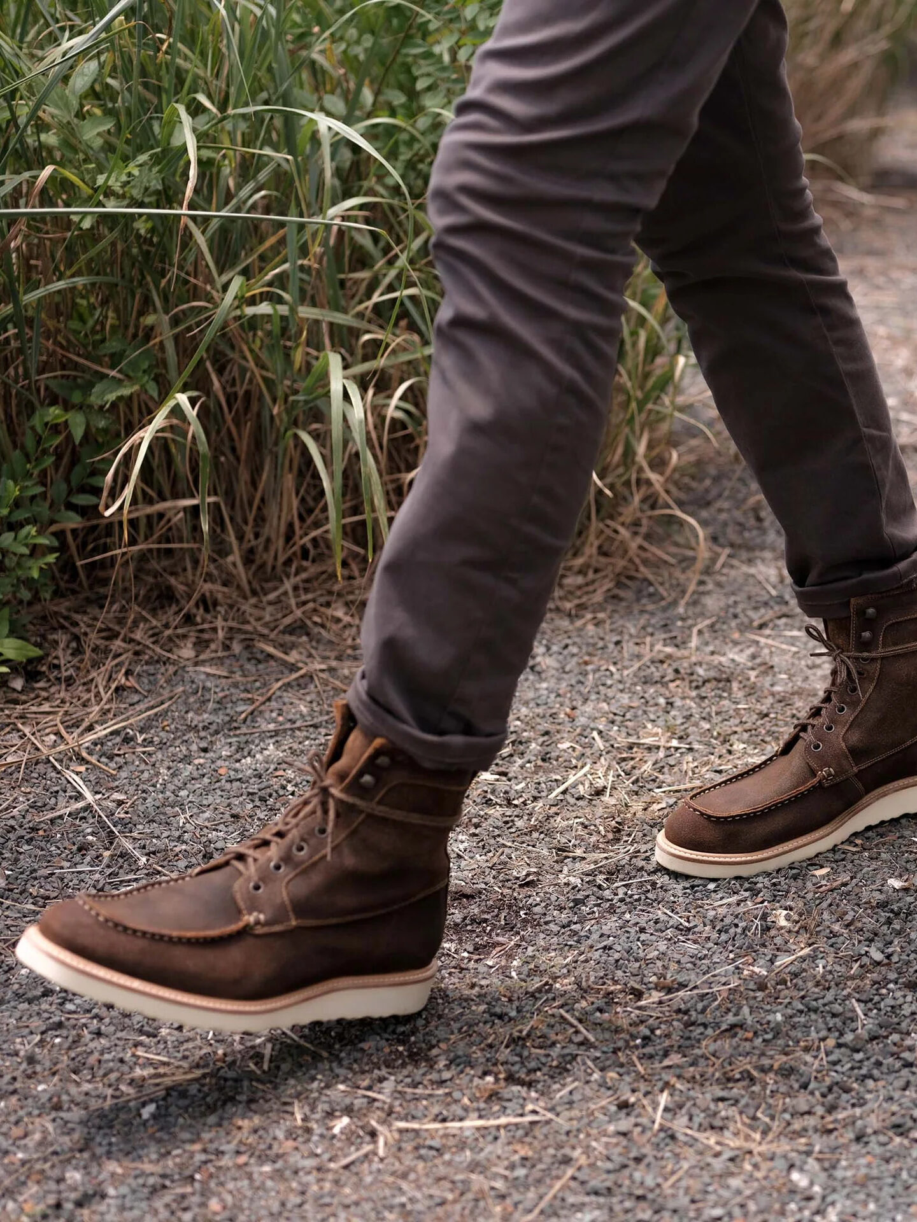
The distance between the camera and the surface at x=716, y=834 comes out to 1.67 meters.
The distance between the camera and the cuffed pant hem at x=419, y=739 comes out to 1.36 meters.
The distance between the camera and the white wedge sole at x=225, y=1009 comes out to 1.40 meters.
The distance between the camera and the brown suede boot at x=280, y=907 comes out to 1.42 meters.
The distance between the camera and the surface at x=478, y=1035 comes out to 1.48 meters.
The distance between the camera and the surface at x=80, y=862 comes out to 1.73 meters.
A string stretched from the brown suede boot at x=280, y=907 to the white wedge sole at x=225, y=1009 would measure 0.08 meters.
